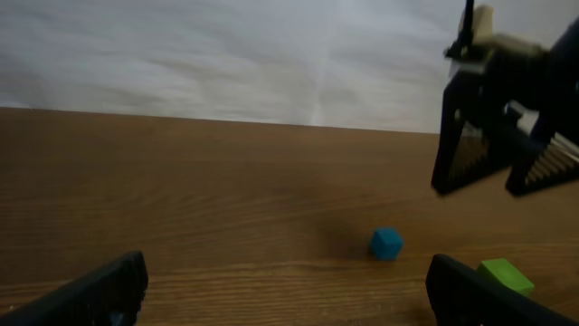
1. Quick one: fingertip distance to the blue cube (centimeters)? Reply in plain English.
The gap from the gripper tips to the blue cube is around 28.0 cm.
